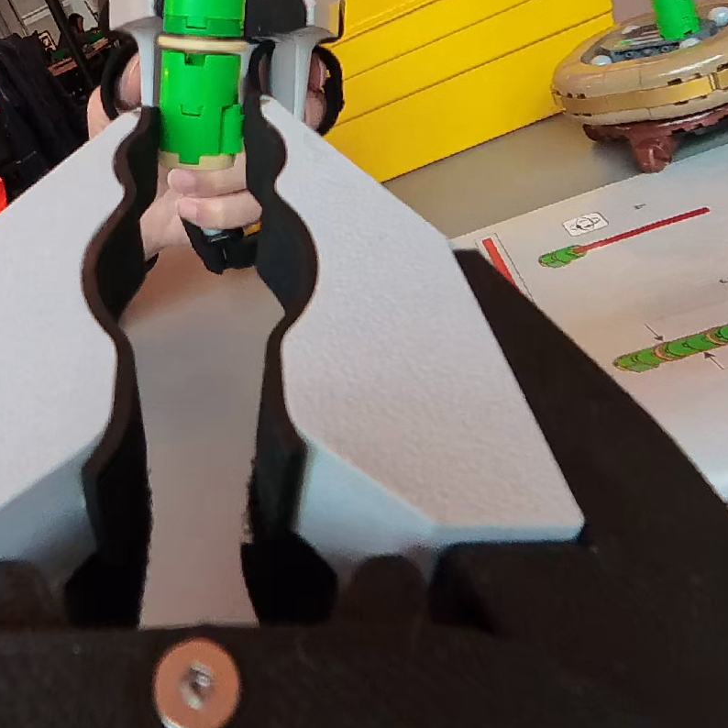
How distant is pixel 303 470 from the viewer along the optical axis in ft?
0.248

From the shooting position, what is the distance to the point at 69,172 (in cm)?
10.0

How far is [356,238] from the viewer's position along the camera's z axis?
0.321ft

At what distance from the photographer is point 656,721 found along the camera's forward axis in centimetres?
6.5

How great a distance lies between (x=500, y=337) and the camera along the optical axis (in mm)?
89

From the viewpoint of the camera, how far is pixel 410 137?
46.8 centimetres

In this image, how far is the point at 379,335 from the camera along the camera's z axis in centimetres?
8.7
